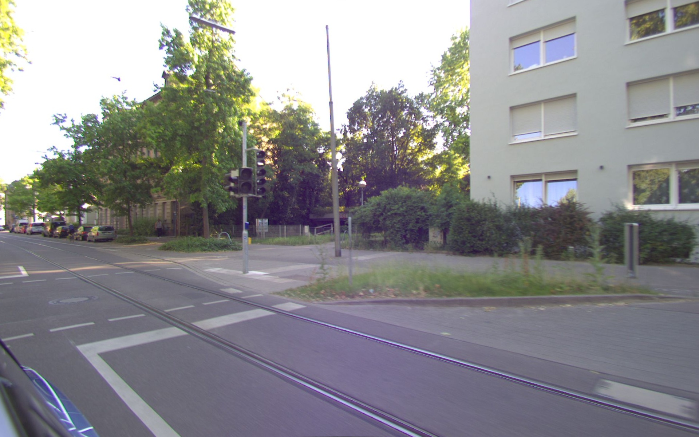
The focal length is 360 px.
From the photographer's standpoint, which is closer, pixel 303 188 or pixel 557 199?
pixel 557 199

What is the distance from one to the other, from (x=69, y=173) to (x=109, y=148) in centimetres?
1175

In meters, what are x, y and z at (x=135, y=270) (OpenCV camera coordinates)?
(-6.60, 1.62, 11.52)

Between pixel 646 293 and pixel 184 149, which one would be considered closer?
pixel 646 293

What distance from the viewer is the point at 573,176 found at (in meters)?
13.8

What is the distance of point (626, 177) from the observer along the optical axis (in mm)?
12532

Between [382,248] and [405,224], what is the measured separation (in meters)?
1.59

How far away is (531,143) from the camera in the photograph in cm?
1454

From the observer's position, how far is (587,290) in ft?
21.6

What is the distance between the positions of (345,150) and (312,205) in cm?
721

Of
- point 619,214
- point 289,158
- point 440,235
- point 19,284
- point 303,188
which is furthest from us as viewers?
point 303,188

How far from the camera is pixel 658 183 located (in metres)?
12.4

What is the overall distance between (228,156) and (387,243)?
987cm

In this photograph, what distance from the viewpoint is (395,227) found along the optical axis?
17.5 m

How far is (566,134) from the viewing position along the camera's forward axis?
1368cm

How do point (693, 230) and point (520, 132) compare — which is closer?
point (693, 230)

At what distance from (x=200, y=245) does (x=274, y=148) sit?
1730 centimetres

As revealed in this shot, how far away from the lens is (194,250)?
62.7ft

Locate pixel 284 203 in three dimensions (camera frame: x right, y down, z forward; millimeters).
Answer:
(-6148, -1417, 37390)

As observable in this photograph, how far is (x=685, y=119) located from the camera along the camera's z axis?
37.8 ft

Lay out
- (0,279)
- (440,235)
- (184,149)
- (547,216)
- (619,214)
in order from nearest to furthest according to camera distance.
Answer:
(0,279), (619,214), (547,216), (440,235), (184,149)

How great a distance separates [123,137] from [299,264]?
75.3ft

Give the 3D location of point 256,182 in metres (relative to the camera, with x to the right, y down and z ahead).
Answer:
(-2.63, -1.01, 10.91)
